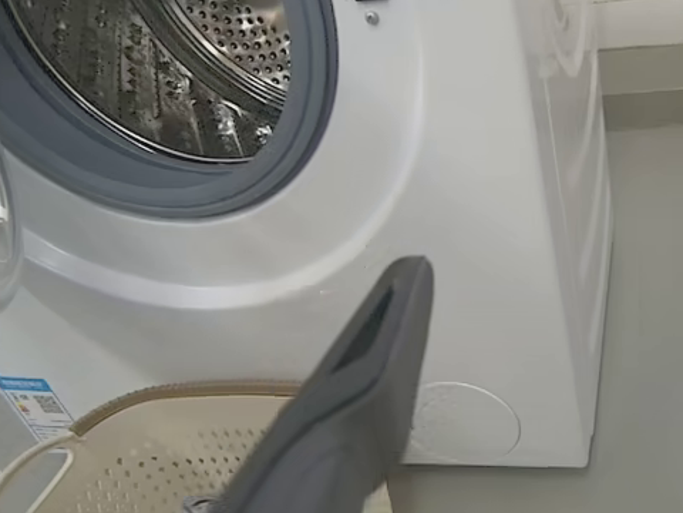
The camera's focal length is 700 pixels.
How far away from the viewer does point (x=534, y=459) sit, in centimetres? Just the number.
60.4
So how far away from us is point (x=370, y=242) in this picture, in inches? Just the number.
20.6
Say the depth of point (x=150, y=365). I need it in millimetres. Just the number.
695
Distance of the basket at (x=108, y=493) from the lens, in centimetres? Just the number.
68.8
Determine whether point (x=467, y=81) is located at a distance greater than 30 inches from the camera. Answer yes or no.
no
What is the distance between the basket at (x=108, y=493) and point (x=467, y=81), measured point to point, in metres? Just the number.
0.479
